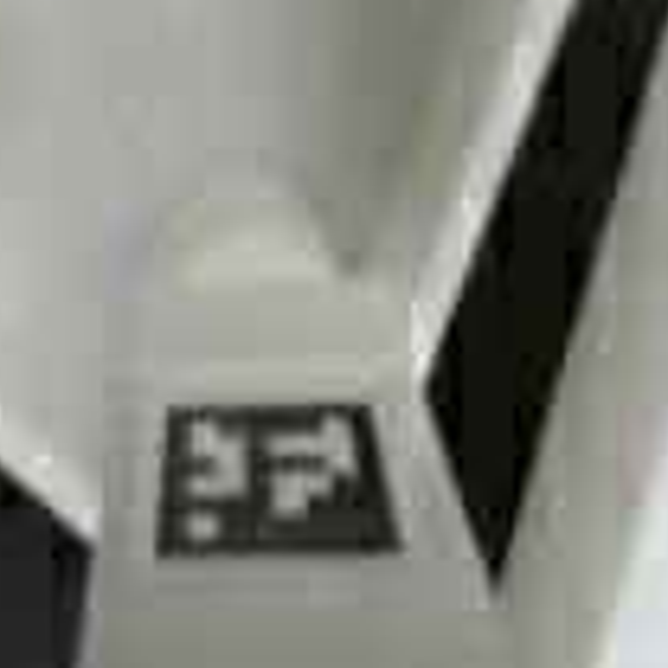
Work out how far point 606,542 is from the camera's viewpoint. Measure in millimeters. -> 142 mm or so.
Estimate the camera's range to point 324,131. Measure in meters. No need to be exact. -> Close to 0.15 m.
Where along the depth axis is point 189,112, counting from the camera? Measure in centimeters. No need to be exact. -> 15 cm or so.
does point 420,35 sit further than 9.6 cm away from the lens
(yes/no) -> yes
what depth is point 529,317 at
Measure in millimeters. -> It's 162 mm away.
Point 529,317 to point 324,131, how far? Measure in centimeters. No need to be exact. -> I'd say 4 cm.
